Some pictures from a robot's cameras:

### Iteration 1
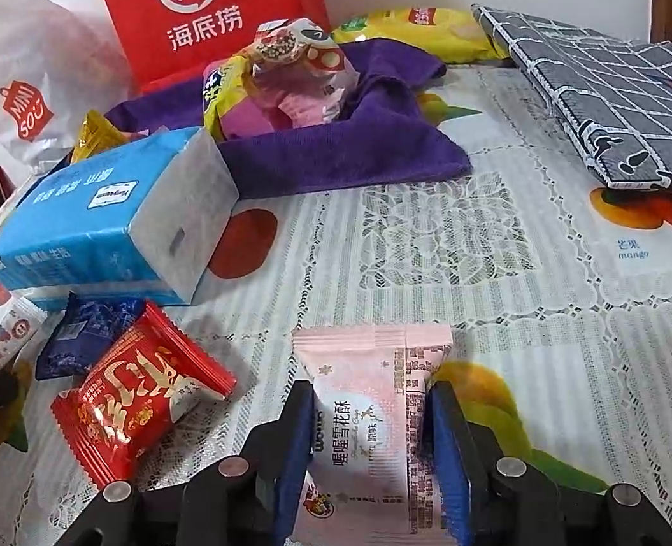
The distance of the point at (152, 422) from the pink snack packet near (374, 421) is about 7.9 cm.
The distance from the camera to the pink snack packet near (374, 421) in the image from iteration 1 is 10.3 cm.

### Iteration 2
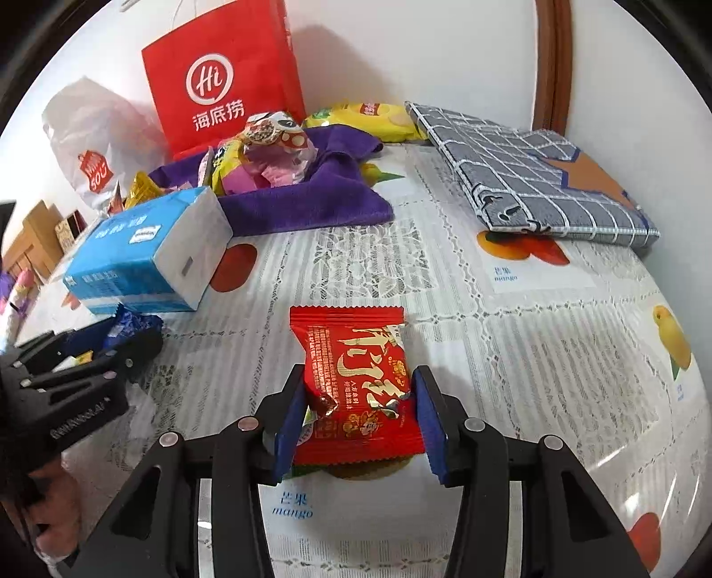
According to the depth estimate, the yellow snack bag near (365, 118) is 33.4 cm from the camera.
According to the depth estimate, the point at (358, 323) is 11.8 cm from the camera.

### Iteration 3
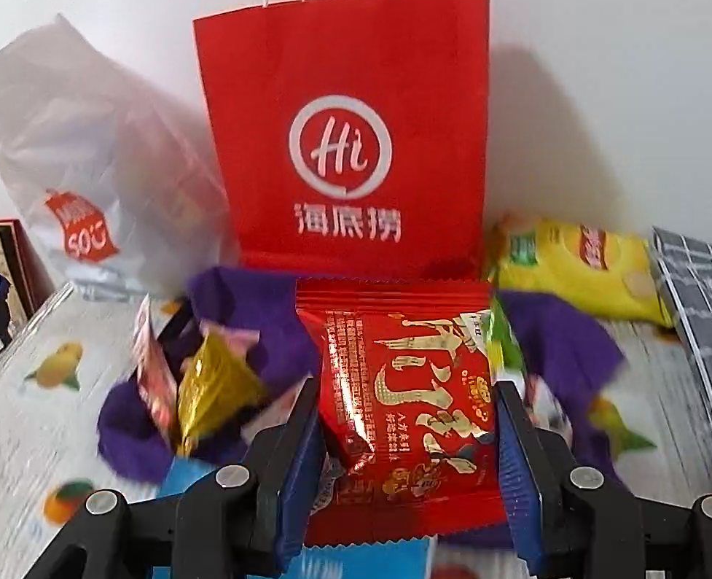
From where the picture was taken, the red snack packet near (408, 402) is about 10.2 cm away.
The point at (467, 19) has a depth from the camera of 24.5 cm.
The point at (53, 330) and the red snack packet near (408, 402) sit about 49.0 cm from each other.
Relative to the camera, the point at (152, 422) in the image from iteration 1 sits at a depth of 12.1 cm.
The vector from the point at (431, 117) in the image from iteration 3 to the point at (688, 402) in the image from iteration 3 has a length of 30.5 cm.
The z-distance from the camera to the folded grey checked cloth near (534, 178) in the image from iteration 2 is 22.1 cm.
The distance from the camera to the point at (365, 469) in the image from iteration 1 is 10.1 cm.
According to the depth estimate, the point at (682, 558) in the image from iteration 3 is 5.5 cm from the camera.
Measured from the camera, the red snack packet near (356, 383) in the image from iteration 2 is 10.0 cm away.
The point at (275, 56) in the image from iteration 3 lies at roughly 29.8 cm from the camera.
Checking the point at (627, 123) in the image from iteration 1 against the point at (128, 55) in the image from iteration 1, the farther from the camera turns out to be the point at (128, 55) in the image from iteration 1.
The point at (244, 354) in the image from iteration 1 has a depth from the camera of 15.4 cm.
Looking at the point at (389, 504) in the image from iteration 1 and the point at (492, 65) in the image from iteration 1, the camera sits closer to the point at (389, 504) in the image from iteration 1.
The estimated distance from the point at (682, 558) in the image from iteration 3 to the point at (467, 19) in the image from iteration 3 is 29.5 cm.
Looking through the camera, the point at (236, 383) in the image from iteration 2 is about 13.0 cm away.
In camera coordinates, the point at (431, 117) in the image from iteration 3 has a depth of 29.8 cm.
